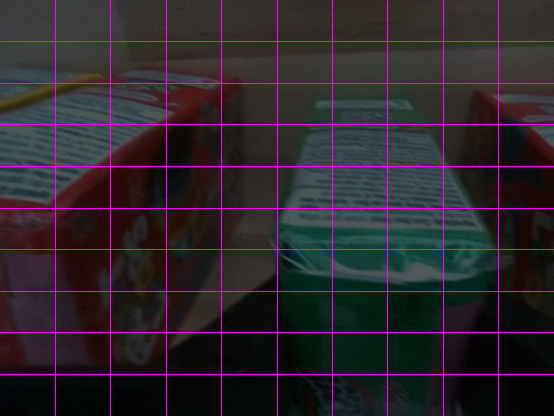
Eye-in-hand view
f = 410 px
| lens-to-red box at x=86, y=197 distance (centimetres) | 9.0 |
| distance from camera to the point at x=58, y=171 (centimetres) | 9.3 |
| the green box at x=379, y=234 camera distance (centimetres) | 6.8 |
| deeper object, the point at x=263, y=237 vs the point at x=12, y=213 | point at x=263, y=237 |
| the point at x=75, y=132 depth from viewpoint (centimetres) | 11.0 |
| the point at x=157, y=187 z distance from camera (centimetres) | 11.9 |
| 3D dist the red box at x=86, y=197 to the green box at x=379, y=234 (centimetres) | 6.0 |
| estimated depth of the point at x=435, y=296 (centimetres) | 6.6 |
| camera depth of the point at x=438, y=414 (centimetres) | 7.9 |
